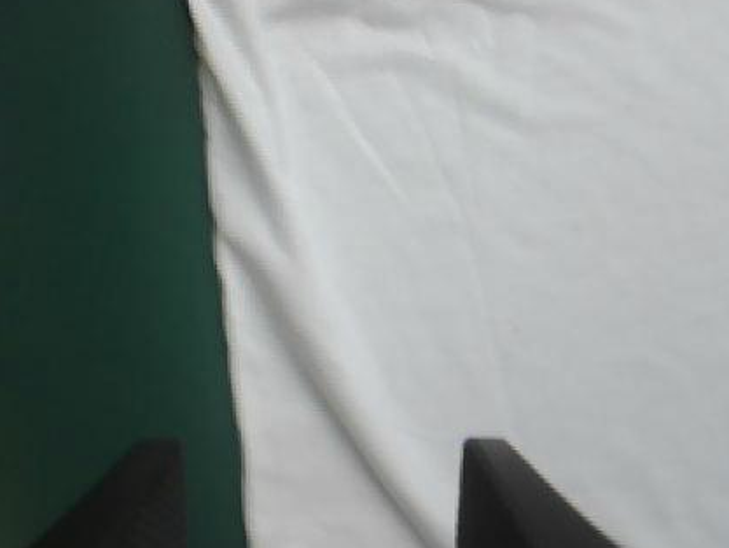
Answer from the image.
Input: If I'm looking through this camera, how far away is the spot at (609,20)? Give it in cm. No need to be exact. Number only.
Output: 41
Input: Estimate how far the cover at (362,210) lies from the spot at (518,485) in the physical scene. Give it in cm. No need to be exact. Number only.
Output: 27
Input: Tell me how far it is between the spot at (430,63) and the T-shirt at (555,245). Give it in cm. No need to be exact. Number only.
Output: 10
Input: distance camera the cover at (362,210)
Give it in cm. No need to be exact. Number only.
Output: 37
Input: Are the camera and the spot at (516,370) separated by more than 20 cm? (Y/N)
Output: Y
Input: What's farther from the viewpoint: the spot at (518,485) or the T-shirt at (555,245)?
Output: T-shirt at (555,245)
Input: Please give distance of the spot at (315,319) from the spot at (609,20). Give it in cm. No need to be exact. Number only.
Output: 20
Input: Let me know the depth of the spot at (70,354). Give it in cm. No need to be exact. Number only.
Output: 35
